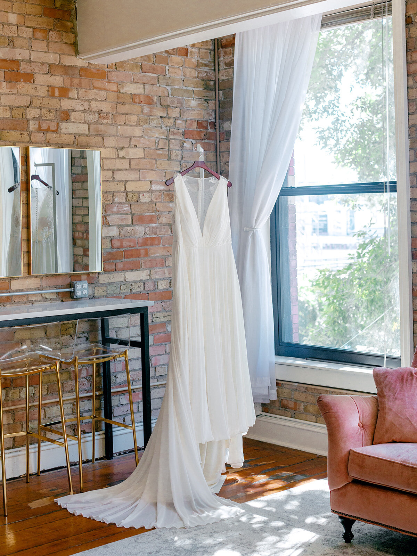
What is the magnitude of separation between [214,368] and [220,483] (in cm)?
67

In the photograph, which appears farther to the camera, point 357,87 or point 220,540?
point 357,87

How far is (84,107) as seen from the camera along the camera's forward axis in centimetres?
411

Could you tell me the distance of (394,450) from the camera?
109 inches

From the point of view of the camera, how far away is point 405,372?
3.07 metres

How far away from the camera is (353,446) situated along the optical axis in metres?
2.86

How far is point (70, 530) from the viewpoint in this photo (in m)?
3.06

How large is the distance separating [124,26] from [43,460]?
2.61 metres

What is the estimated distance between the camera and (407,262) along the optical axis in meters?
3.62

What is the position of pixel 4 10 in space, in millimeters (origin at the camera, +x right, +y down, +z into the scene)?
(-1181, -1552, 3756)

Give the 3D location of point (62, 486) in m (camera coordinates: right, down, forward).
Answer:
(-0.83, 1.19, 3.69)

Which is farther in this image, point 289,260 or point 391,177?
point 289,260

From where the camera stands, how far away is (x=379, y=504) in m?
2.71

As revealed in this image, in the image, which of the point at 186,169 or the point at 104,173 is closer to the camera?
the point at 186,169

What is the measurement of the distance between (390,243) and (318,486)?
1.44 metres

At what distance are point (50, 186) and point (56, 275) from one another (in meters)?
0.54

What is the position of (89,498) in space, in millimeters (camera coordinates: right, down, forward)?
(-618, 1145, 3365)

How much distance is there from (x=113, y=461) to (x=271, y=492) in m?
1.14

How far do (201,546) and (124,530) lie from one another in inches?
16.2

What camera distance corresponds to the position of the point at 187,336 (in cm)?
329

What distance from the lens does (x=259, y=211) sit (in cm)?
440

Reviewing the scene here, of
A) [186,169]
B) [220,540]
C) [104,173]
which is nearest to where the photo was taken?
[220,540]

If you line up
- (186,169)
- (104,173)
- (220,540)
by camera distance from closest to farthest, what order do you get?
(220,540), (186,169), (104,173)
